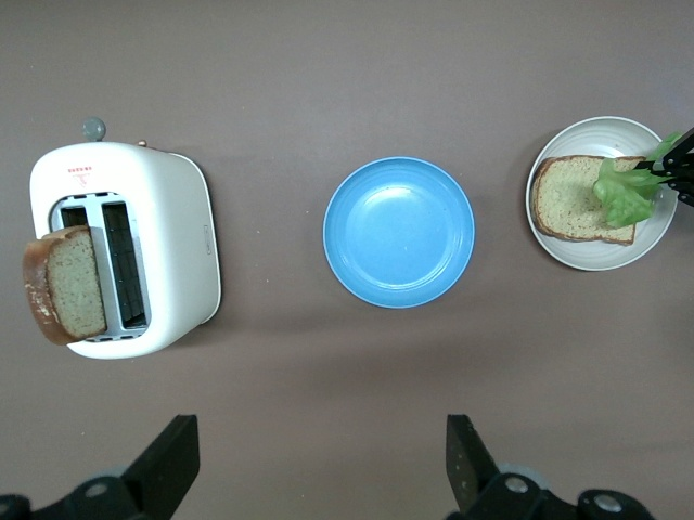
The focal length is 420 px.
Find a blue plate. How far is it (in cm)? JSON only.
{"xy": [398, 224], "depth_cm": 56.7}
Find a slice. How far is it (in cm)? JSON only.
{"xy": [61, 276], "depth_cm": 37.3}
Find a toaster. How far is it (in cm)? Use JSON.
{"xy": [141, 197], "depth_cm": 41.4}
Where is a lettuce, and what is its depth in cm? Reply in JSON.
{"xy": [625, 194], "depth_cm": 53.6}
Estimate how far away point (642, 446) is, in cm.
61.1
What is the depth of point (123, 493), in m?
0.102
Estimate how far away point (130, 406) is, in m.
0.612
